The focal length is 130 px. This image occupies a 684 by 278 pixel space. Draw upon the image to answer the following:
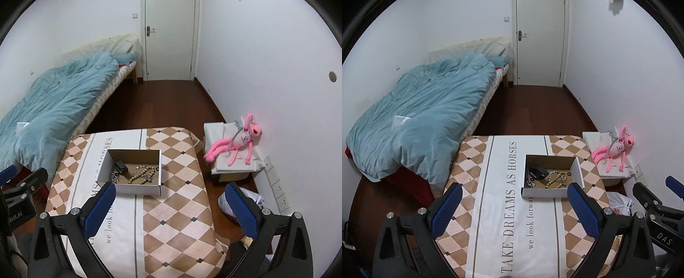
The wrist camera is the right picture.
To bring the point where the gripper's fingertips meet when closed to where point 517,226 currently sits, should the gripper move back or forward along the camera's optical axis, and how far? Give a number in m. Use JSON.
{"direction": "forward", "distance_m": 0.186}

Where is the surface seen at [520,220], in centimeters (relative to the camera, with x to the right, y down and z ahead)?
(1.9, 21.4, 32.9)

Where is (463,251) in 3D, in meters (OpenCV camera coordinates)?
(-0.140, 0.292, 0.253)

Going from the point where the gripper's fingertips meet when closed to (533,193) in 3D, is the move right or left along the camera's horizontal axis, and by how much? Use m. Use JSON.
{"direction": "right", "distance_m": 0.056}

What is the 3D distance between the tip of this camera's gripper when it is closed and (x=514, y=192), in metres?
0.286

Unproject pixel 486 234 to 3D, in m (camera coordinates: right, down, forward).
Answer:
(-0.076, 0.246, 0.298)

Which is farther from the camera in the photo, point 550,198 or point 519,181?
point 519,181

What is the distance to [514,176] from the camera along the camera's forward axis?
0.438 metres

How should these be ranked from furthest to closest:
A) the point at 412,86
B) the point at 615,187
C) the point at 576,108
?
the point at 576,108 > the point at 412,86 > the point at 615,187

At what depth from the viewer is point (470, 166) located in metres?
0.465

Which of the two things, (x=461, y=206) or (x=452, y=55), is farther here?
(x=452, y=55)

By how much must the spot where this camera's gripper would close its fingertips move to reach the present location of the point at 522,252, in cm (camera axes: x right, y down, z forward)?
(2.1, 24.8, 13.0)

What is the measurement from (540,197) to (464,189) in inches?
9.83

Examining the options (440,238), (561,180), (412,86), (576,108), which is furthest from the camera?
(576,108)

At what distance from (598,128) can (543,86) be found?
1.453 meters

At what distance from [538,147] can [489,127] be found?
3.021 feet

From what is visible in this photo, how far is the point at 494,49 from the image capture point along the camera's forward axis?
5.370 feet

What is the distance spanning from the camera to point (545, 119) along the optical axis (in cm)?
145.3

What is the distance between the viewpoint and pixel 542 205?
0.361 m

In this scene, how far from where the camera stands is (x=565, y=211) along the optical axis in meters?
0.340

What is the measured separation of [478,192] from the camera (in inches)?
15.49

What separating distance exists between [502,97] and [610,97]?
4.799 feet

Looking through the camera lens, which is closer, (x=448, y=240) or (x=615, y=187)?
(x=448, y=240)

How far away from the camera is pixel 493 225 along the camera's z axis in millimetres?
319

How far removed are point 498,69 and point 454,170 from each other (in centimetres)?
142.5

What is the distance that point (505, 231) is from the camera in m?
0.306

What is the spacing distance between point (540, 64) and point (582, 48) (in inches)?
33.95
